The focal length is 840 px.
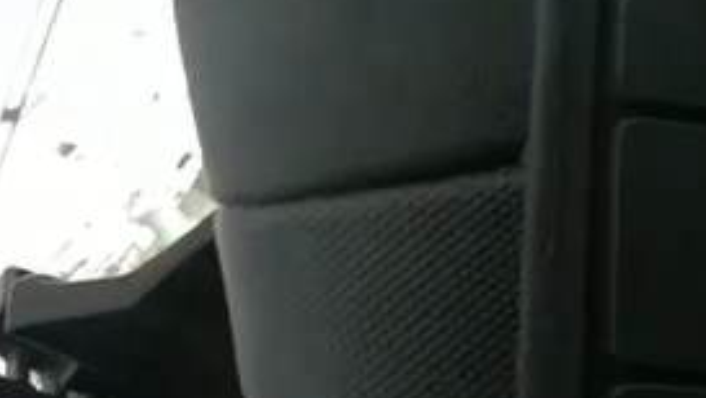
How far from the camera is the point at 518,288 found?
0.083m

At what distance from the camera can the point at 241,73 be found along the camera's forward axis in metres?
0.094

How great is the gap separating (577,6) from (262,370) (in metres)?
0.053

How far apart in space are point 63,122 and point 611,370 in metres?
3.743

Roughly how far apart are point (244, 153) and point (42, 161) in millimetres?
3660

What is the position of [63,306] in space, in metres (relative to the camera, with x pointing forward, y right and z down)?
(0.185, -0.058, 0.023)

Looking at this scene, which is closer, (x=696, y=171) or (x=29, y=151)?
(x=696, y=171)

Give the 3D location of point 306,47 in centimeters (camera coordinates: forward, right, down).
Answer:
(9.1, -0.4, -1.5)

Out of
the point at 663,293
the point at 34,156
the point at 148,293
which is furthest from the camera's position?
the point at 34,156

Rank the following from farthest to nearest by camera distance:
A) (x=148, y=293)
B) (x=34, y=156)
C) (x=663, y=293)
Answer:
(x=34, y=156) > (x=148, y=293) > (x=663, y=293)

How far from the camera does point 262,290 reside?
0.319 feet

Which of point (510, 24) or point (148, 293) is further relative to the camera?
point (148, 293)

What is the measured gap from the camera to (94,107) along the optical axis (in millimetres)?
3674

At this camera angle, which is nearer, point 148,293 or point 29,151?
point 148,293

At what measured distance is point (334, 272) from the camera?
92 millimetres

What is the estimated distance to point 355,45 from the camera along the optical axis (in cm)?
8.9

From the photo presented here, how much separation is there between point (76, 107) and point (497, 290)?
3.757m

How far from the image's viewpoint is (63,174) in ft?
11.692

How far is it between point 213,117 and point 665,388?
0.183 ft

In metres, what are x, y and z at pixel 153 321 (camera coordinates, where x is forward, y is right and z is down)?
(0.184, -0.040, 0.026)

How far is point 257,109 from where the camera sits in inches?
3.70

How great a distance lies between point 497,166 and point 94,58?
3.844 meters

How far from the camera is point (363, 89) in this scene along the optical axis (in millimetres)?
89
